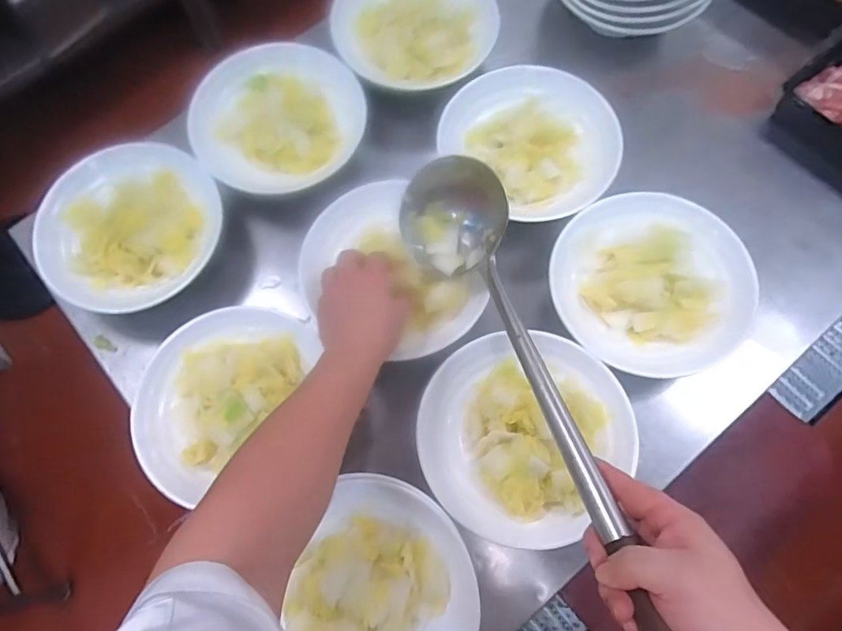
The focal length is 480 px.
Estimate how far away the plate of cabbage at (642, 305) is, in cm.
55.4
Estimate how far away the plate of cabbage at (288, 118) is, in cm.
60.7
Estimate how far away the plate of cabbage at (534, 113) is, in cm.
59.5
